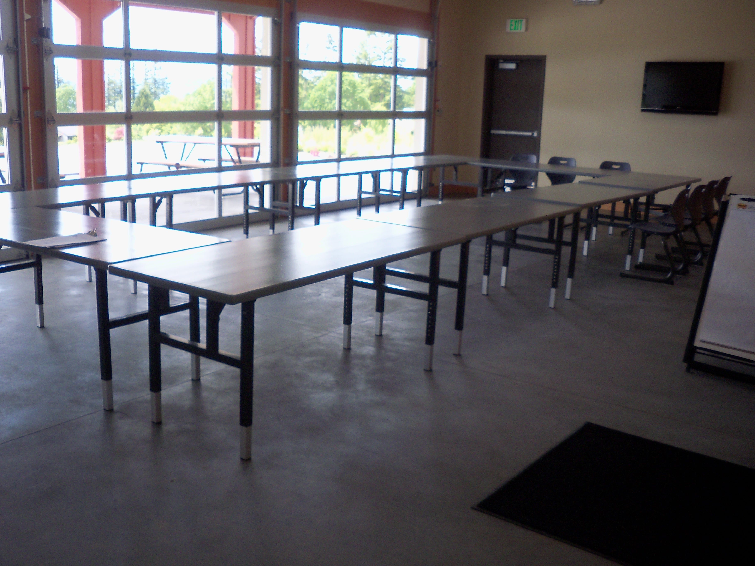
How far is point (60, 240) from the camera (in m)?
3.189
